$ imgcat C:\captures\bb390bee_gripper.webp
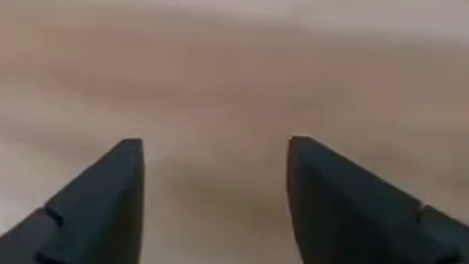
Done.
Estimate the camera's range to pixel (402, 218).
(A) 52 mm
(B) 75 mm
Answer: B
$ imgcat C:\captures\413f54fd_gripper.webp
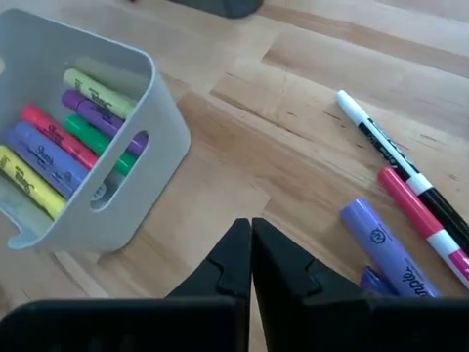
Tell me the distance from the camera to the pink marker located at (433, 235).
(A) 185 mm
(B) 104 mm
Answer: A
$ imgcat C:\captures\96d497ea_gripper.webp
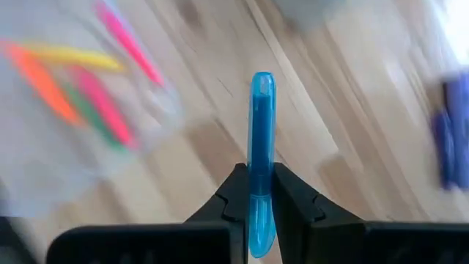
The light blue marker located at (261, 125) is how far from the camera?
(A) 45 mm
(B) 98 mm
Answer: B
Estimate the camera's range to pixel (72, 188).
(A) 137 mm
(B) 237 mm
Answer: B
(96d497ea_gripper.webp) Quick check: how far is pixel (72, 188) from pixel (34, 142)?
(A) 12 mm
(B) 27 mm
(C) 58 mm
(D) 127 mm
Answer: C
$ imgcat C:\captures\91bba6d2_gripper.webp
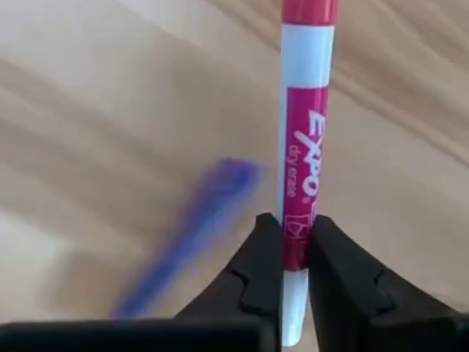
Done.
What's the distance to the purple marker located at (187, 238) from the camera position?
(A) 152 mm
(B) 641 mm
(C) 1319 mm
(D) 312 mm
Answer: A
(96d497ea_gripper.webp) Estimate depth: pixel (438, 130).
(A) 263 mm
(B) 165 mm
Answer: A
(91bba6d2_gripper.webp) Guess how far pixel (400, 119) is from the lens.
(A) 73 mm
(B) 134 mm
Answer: B
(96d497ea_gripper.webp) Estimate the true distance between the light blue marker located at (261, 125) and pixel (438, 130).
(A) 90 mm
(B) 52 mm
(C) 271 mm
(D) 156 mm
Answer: C
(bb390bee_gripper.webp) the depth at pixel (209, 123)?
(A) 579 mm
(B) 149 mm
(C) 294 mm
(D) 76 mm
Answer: B
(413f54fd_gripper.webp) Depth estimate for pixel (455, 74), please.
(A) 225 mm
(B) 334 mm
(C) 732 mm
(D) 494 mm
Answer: A
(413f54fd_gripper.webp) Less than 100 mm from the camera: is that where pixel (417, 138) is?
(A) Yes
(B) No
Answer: B
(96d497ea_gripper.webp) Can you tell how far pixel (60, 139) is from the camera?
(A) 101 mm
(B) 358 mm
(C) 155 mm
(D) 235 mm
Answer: D
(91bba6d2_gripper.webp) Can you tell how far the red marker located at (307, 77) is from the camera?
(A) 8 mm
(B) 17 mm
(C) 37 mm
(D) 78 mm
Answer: D
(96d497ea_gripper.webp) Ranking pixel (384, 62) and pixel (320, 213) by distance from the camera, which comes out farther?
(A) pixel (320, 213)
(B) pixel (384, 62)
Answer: B
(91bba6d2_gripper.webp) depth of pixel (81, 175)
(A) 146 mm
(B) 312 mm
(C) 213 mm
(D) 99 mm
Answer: A
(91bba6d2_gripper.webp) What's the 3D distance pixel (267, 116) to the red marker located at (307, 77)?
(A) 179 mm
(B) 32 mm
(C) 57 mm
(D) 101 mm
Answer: C
